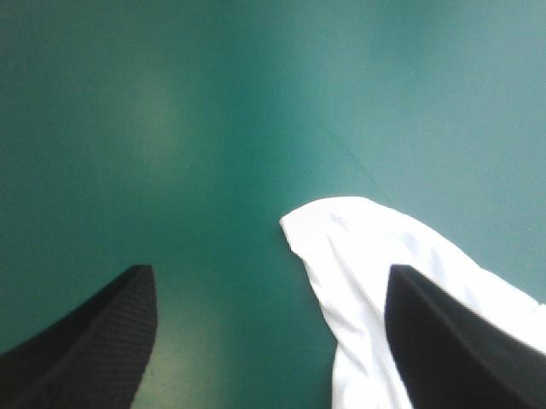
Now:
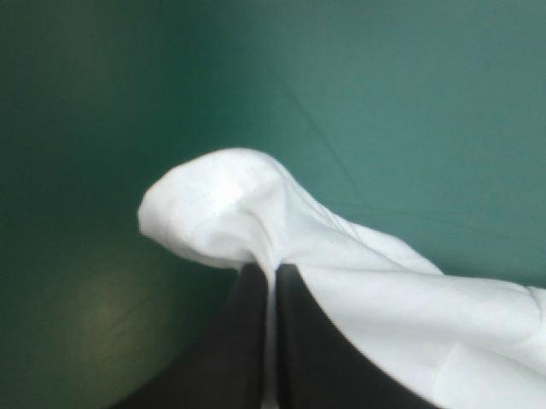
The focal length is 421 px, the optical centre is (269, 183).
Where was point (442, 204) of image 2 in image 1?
[489, 240]
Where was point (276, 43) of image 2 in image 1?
[344, 113]
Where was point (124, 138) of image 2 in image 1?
[224, 187]
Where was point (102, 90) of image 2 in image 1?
[210, 151]
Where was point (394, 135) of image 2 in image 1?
[443, 184]
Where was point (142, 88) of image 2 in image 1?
[240, 149]
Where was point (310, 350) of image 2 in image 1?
on the gripper
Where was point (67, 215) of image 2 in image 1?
[180, 246]
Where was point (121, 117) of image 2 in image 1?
[223, 171]
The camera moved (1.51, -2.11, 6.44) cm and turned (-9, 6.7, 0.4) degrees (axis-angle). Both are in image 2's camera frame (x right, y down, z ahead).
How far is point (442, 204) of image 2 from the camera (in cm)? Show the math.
Match in image 1: (489, 240)
Lens distortion: small
Without the rotation = (489, 240) rotated by (9, -6.7, -0.4) degrees = (428, 171)
Shift in y = 171 − 204 = -33 px
Pixels from centre = 171 − 183 = -12 px
Depth = (focal length × move down − pixels from centre × move ahead) ÷ shift = (421 × (-2.11) − (-12) × 6.44) ÷ (-33) = (-888.31 − (-77.28)) ÷ (-33) = -811.03 ÷ (-33) = 24.6 cm
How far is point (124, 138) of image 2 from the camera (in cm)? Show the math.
Match in image 1: (224, 187)
Lens distortion: small
Without the rotation = (224, 187) rotated by (9, -6.7, -0.4) degrees = (172, 120)
Shift in x = 172 − 124 = 48 px
Pixels from centre = 172 − 269 = -97 px
Depth = (focal length × move right − pixels from centre × move ahead) ÷ shift = (421 × 1.51 − (-97) × 6.44) ÷ 48 = (635.71 − (-624.68)) ÷ 48 = 1260.39 ÷ 48 = 26.3 cm
